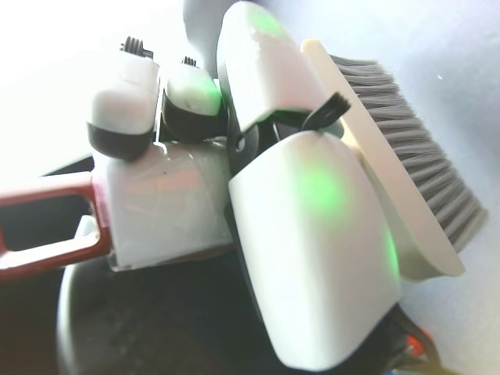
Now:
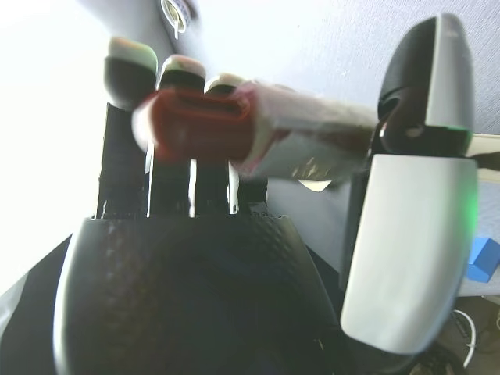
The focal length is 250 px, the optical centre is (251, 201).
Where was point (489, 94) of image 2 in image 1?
out of view
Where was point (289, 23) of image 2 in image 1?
[460, 12]
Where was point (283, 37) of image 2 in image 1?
[433, 29]
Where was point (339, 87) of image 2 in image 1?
[481, 126]
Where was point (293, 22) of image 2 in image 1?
[469, 14]
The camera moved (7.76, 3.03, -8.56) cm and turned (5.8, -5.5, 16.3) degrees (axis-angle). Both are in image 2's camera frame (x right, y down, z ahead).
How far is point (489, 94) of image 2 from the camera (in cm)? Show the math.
Same point in image 1: out of view, so can't triangulate
Estimated depth ≈ 15.9 cm
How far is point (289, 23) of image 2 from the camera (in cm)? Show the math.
Same point in image 1: (460, 12)
Lens distortion: too large to triangulate
Estimated depth ≈ 24.0 cm
